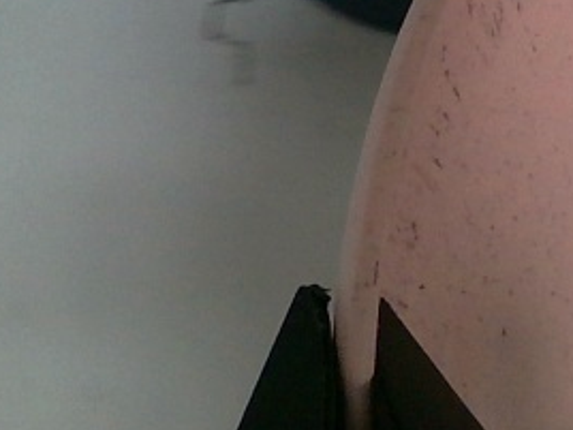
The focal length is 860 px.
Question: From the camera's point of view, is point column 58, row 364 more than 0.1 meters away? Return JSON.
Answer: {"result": true}

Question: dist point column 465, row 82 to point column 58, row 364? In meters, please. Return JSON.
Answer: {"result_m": 0.200}

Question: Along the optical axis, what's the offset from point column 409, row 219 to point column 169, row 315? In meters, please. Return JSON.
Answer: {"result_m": 0.173}

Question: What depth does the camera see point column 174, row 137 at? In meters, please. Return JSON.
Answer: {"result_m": 0.314}

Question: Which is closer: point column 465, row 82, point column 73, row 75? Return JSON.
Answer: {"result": "point column 465, row 82"}

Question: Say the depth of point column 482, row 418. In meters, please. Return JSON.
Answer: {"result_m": 0.124}

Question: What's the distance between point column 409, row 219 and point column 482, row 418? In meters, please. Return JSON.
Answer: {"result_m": 0.030}

